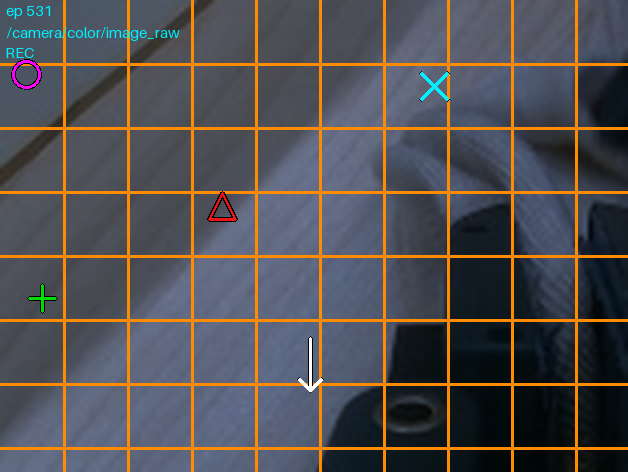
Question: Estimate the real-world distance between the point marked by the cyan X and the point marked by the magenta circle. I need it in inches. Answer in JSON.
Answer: {"answer_in": 3.0}

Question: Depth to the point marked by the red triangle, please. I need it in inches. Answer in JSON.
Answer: {"answer_in": 6.9}

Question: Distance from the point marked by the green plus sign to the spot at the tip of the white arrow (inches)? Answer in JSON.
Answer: {"answer_in": 2.1}

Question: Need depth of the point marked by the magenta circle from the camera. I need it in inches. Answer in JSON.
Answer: {"answer_in": 6.9}

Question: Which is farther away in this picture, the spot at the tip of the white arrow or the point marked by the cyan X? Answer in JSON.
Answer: {"answer": "point marked by the cyan X"}

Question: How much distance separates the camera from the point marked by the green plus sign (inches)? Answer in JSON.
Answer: {"answer_in": 6.7}

